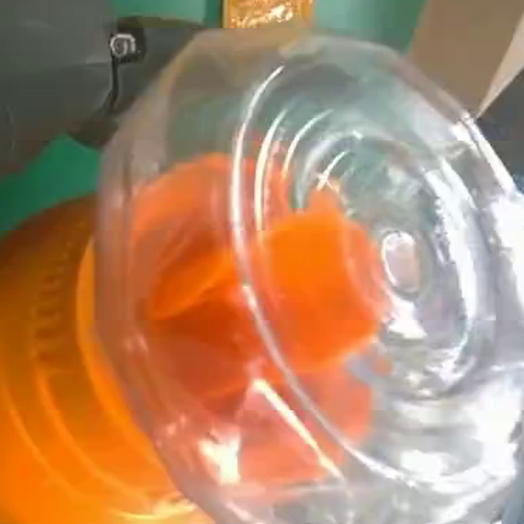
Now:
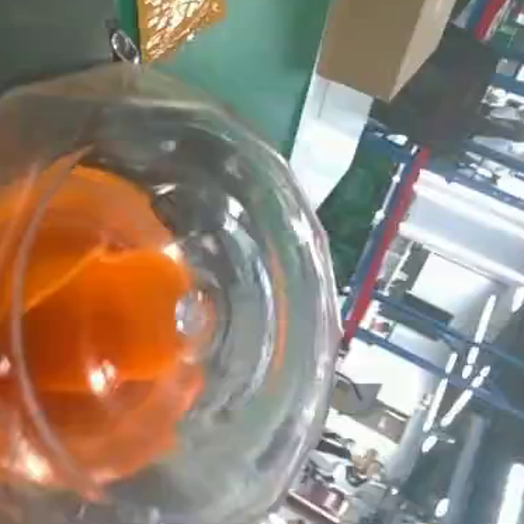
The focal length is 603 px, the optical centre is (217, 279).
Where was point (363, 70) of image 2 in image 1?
[455, 82]
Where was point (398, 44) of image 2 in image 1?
[490, 58]
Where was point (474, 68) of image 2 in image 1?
out of view
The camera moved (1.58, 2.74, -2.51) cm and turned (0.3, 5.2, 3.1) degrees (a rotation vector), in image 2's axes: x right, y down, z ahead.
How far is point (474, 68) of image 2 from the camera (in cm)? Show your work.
Same point in image 1: out of view, so can't triangulate
Depth by eye ≈ 173.3 cm
